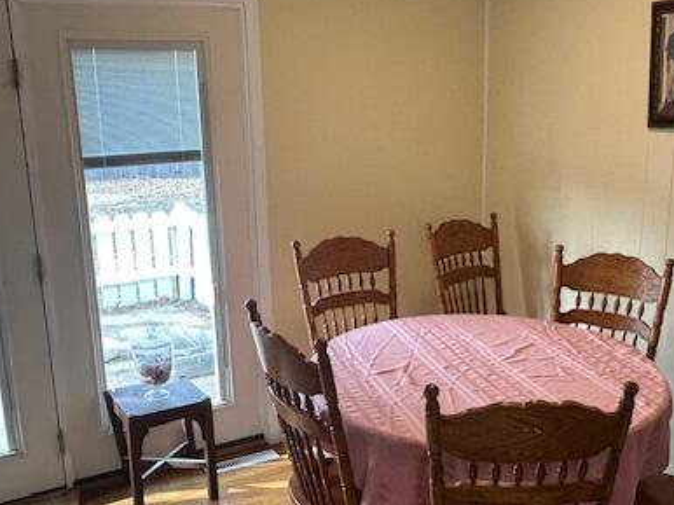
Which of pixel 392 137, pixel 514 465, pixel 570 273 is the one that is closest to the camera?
pixel 514 465

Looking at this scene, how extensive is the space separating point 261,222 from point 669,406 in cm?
193

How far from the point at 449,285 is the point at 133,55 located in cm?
164

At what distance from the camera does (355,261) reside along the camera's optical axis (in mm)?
3324

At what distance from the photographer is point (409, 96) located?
367cm

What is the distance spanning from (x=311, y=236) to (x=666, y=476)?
6.12ft

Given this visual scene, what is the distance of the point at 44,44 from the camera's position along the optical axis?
2.97 m

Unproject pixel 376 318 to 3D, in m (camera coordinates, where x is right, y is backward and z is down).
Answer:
(0.19, -3.66, 0.32)

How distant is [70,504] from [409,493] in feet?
5.85

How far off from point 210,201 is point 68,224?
555 millimetres

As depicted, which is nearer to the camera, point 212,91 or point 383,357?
point 383,357

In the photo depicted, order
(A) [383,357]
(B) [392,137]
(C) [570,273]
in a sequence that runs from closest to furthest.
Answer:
(A) [383,357]
(C) [570,273]
(B) [392,137]

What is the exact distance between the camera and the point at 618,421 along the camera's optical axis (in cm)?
162

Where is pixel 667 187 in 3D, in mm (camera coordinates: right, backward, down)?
(1289, -2908, -254)

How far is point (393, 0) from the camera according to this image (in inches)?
140

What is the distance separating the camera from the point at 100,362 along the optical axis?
326 centimetres

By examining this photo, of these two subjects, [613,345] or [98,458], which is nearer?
[613,345]

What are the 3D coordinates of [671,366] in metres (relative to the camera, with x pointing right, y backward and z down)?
(1.35, -2.99, 0.46)

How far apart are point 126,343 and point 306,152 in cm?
111

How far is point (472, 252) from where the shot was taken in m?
3.63

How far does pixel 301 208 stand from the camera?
138 inches

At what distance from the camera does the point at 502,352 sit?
2.53 metres

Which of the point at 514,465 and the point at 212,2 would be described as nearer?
the point at 514,465
